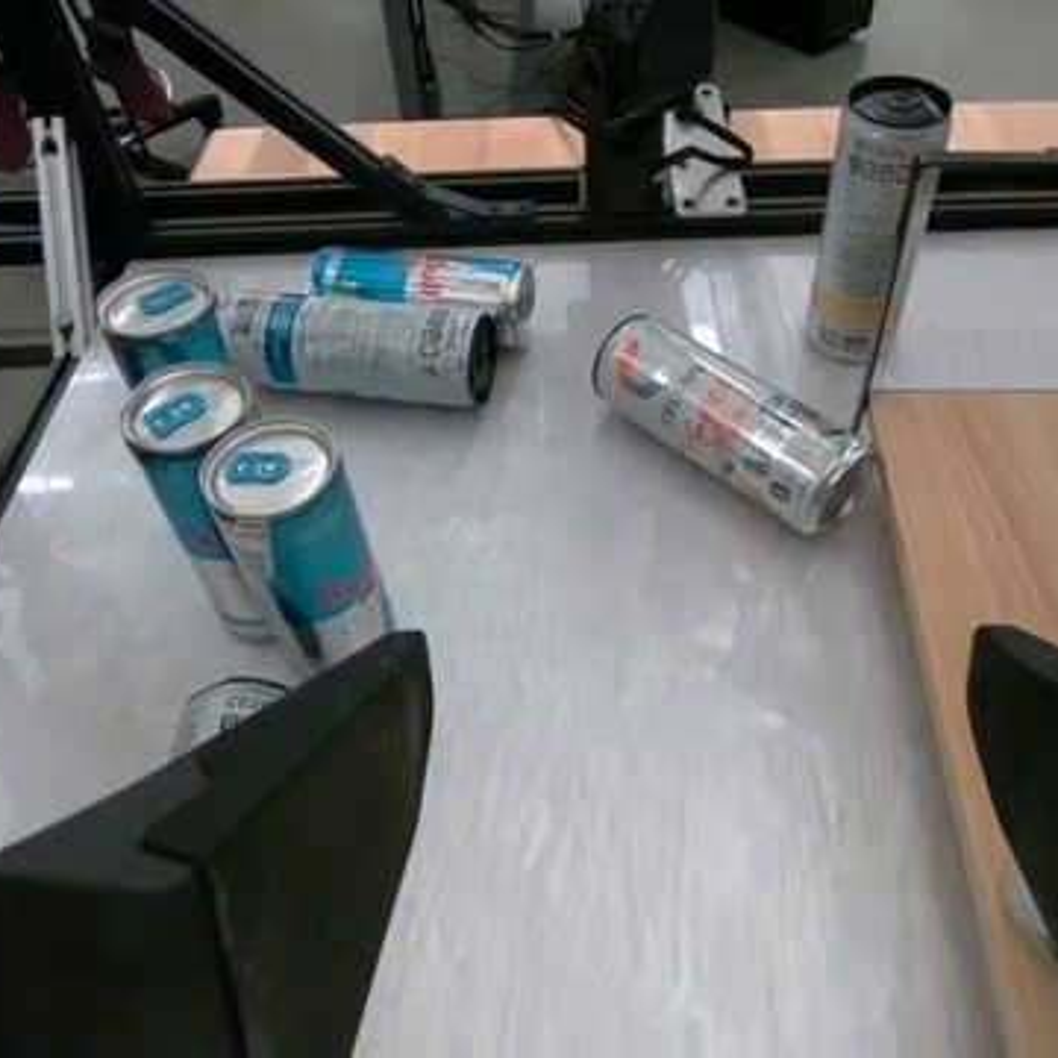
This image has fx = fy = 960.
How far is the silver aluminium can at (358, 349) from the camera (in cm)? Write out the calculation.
Real span ≈ 5.3 cm
Endpoints: (355, 396), (363, 302)
Span in the image = √((363 − 355)² + (396 − 302)²) = 94 px
Depth = focal length × real span / span in the image = 960 × 5.3 / 94 = 54.1 cm
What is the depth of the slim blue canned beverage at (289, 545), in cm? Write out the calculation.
Real span ≈ 4.8 cm
Endpoints: (243, 569), (356, 512)
Span in the image = √((356 − 243)² + (569 − 512)²) = 127 px
Depth = focal length × real span / span in the image = 960 × 4.8 / 127 = 36.3 cm
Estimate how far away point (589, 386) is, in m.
0.586
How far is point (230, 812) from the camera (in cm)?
6.6
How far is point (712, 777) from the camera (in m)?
0.421
